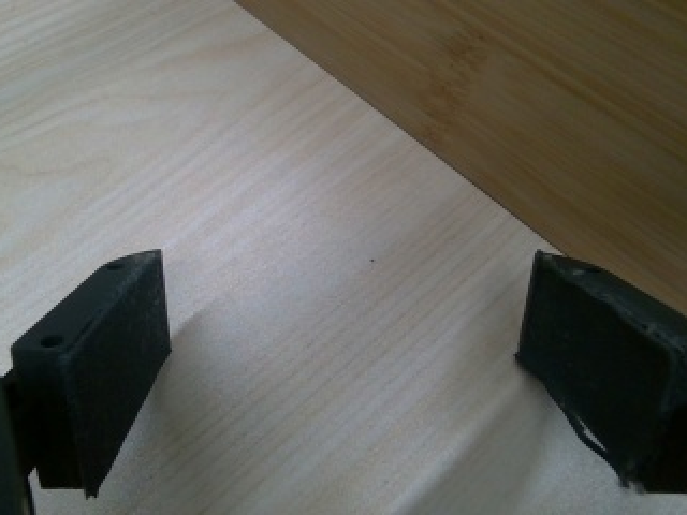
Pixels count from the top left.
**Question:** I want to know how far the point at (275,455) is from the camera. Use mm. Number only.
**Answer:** 93

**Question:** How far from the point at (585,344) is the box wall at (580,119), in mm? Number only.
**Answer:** 45

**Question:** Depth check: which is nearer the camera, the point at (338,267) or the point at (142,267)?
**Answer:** point at (142,267)

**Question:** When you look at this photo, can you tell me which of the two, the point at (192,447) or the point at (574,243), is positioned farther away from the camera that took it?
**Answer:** point at (574,243)

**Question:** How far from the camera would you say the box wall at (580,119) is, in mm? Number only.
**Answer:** 94

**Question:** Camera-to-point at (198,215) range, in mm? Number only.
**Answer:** 118

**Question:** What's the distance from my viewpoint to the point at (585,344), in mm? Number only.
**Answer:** 79

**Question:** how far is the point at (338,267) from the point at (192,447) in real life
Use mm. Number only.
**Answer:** 51

